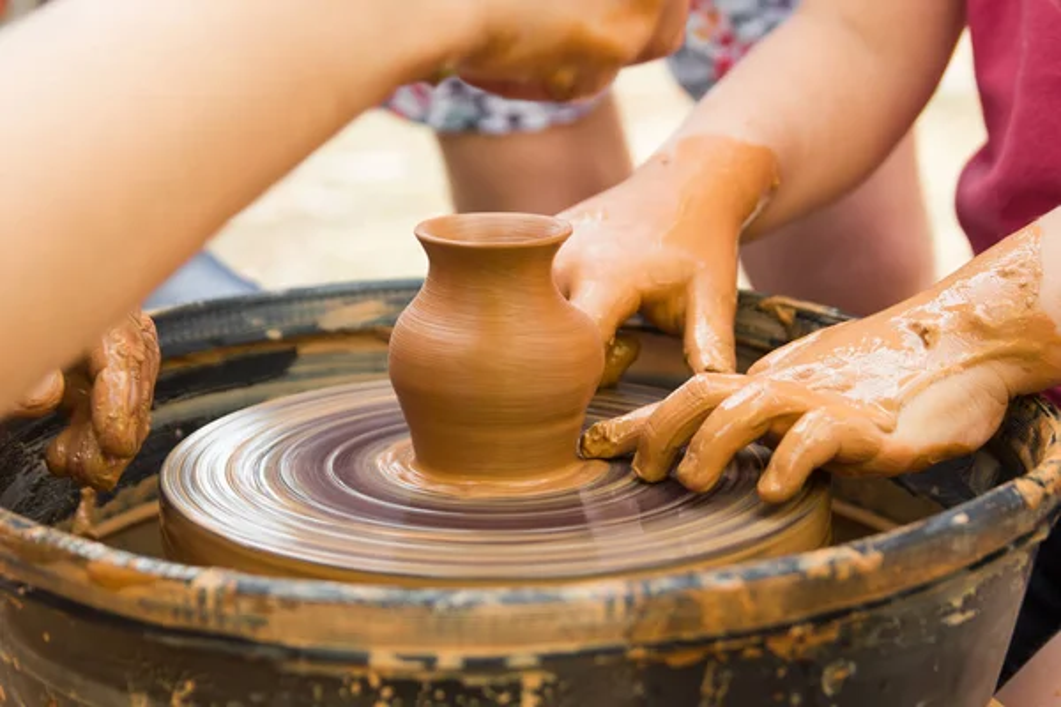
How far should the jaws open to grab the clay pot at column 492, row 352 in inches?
3.7 in
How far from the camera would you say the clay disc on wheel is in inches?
34.1 in
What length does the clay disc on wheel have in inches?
11.3 in
